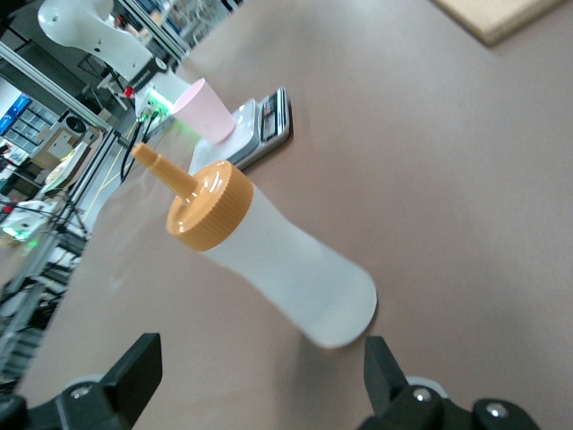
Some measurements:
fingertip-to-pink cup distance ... 43.8 centimeters
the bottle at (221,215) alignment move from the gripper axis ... Left: 2.3 centimeters, up: 5.8 centimeters
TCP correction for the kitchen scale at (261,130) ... Left: 2.7 centimeters, up: 14.8 centimeters
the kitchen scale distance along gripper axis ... 38.9 centimeters
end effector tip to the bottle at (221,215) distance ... 6.6 centimeters
